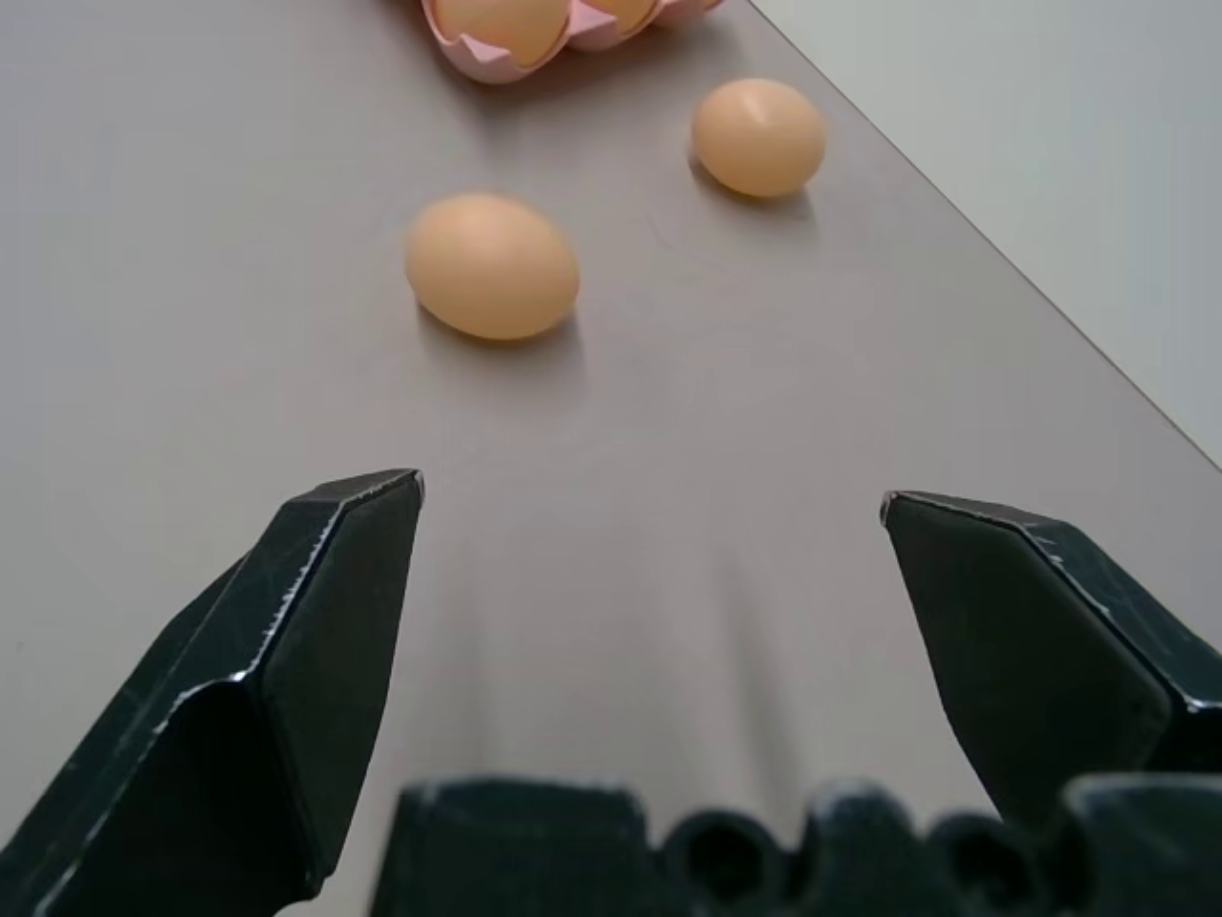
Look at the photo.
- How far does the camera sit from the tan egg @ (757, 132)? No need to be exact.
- 0.26 meters
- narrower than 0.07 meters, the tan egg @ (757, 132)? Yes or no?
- Yes
